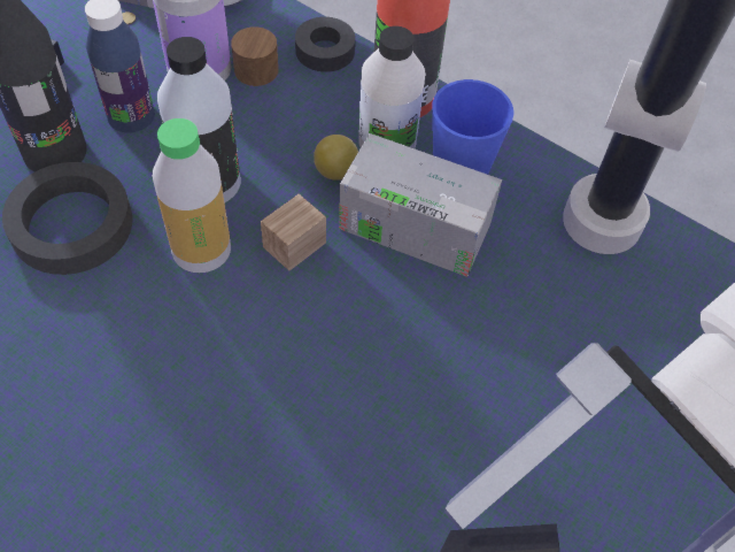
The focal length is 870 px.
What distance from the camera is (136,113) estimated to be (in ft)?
2.736

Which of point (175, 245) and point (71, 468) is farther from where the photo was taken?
point (175, 245)

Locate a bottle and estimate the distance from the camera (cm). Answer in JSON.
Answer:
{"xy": [191, 198], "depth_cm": 67.9}

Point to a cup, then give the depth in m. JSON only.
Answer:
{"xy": [470, 119], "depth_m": 0.815}

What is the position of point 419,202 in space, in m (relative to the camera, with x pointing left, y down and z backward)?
(-0.044, -0.062, -0.735)

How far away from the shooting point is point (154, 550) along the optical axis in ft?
2.079

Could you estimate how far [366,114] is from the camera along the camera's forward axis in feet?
2.639

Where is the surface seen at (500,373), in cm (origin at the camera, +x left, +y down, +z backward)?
(-11.1, 8.1, -72.5)

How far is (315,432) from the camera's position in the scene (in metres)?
0.689

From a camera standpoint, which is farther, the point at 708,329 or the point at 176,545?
the point at 176,545

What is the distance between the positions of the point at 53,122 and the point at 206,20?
0.172 meters

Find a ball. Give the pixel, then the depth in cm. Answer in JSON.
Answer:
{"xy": [334, 156], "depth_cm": 79.7}

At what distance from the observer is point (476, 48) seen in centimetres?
207.0

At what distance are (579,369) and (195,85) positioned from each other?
0.446 metres

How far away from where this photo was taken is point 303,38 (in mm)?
908

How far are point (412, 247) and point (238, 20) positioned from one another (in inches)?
14.08

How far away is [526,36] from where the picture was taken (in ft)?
6.896

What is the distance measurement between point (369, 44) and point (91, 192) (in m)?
0.337

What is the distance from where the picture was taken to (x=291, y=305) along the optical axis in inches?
29.61
